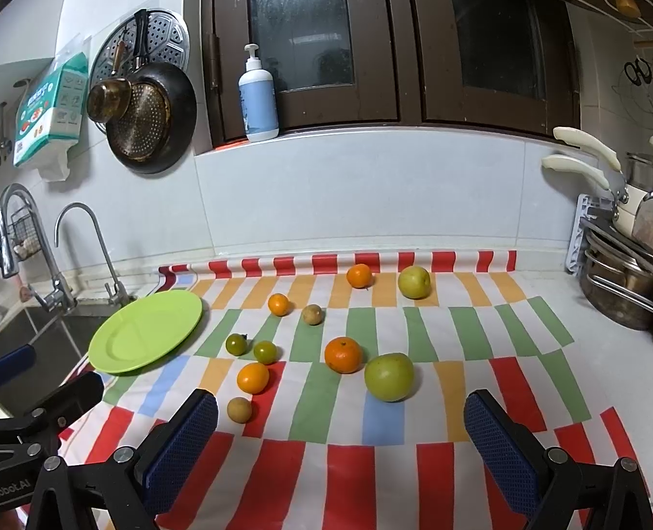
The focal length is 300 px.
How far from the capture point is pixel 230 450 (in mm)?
231

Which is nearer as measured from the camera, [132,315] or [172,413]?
[172,413]

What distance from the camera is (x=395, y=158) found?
0.461 metres

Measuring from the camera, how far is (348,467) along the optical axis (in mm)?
209

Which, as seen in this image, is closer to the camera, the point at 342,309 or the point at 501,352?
the point at 501,352

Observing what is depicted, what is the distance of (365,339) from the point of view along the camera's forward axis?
36.6 centimetres

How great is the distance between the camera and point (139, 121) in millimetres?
425

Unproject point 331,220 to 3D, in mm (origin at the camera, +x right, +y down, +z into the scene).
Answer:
(8, -79, 522)

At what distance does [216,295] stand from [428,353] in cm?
37.6

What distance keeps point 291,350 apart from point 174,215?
15.49 inches

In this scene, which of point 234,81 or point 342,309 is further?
point 234,81

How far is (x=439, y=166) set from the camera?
1.492 ft

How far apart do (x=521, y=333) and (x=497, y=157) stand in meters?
0.295

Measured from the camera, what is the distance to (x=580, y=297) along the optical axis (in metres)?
0.388

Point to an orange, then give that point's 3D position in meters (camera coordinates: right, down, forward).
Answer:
[344, 354], at (0.018, 0.094, 0.305)

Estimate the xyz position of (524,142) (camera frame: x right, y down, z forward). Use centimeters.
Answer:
(33.6, -22.7, 40.6)

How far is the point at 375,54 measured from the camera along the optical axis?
441 mm

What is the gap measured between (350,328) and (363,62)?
0.462 metres

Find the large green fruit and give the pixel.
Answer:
(389, 377)
